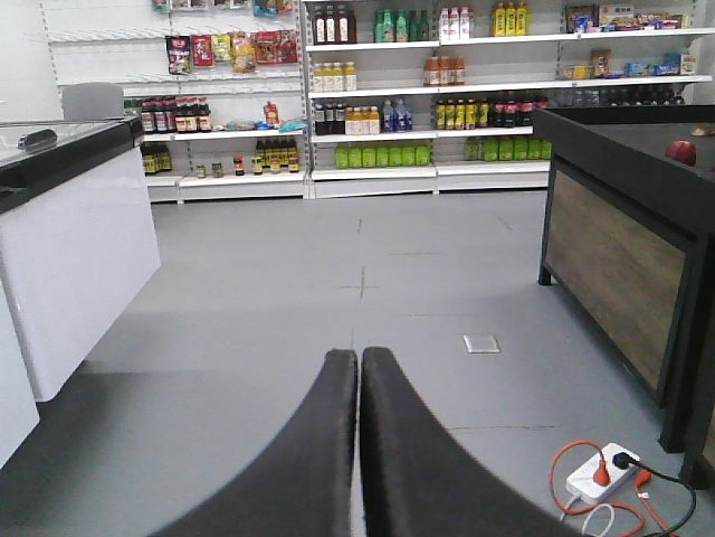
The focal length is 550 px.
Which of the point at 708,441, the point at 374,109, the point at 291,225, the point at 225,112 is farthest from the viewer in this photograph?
the point at 225,112

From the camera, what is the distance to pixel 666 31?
11.823 ft

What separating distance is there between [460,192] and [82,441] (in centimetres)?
295.6

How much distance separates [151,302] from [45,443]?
0.908 metres

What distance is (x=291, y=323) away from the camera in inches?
87.17

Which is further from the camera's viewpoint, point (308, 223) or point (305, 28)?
point (305, 28)

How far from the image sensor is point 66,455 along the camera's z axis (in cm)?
155.7

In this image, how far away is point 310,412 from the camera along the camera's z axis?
3.54 inches

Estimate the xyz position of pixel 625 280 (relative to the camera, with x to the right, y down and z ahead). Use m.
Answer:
(0.806, 0.087, 1.656)

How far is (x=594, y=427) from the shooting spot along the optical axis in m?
1.550

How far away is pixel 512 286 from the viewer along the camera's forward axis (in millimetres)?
2443

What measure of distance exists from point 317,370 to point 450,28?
275.0 cm

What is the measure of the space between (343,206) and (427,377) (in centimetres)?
210.8

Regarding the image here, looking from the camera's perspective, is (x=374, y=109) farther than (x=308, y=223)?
Yes

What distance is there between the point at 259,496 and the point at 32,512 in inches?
64.27

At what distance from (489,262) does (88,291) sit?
73.85 inches

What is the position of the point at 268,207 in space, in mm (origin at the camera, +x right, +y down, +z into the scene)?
(-593, -302, 3832)

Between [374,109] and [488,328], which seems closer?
[488,328]

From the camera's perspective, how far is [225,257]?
2.937 meters

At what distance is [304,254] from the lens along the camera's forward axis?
2.944 m

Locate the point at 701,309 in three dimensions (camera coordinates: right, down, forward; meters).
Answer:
(0.799, 0.134, 1.283)

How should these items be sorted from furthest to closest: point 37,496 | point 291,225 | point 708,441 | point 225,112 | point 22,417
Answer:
1. point 225,112
2. point 291,225
3. point 37,496
4. point 708,441
5. point 22,417

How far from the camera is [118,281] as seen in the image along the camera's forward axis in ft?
5.281
